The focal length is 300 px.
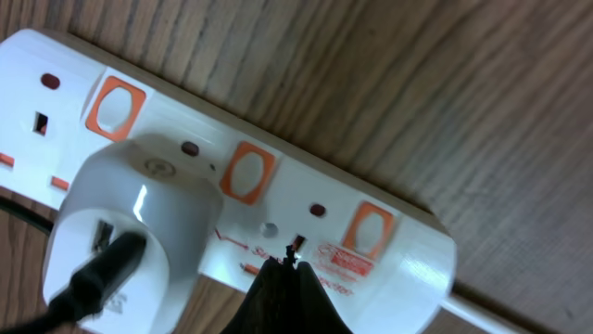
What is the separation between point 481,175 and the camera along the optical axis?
0.137 m

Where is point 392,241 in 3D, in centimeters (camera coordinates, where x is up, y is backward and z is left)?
(-3.1, -12.3, -4.1)

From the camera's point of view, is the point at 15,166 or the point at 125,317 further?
the point at 15,166

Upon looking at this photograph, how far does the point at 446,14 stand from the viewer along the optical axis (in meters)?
0.115

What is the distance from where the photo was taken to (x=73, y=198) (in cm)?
8.7

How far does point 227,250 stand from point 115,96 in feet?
0.237

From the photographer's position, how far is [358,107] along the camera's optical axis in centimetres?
12.9

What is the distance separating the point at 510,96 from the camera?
0.126m

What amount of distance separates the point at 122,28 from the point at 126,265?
0.097m

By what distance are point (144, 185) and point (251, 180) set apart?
0.138ft

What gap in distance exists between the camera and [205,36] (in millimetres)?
121

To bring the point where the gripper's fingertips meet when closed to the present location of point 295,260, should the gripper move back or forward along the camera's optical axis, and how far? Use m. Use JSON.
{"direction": "forward", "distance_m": 0.028}

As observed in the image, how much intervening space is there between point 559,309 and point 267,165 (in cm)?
17.8

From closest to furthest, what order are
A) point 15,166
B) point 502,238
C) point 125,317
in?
point 125,317, point 15,166, point 502,238

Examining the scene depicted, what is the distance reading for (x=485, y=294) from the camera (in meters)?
0.160

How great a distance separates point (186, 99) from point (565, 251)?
0.638 feet

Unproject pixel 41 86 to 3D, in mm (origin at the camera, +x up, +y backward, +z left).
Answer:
(28, -107, 91)

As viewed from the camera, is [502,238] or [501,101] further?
[502,238]

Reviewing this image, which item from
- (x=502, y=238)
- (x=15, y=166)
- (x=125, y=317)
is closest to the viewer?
(x=125, y=317)

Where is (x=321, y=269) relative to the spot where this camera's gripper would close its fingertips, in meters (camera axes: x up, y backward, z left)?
(-0.009, -0.032, -0.012)

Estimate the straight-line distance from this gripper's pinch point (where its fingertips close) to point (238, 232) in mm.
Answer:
35

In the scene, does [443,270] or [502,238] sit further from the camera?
[502,238]

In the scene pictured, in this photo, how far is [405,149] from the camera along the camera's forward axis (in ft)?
0.441

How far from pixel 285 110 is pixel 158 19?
6.3cm

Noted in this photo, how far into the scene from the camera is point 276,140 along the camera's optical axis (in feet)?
0.416

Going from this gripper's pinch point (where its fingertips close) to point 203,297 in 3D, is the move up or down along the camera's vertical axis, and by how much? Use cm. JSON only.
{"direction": "down", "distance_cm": 3.9}

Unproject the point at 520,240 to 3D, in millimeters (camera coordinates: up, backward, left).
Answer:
(-37, -148, -113)
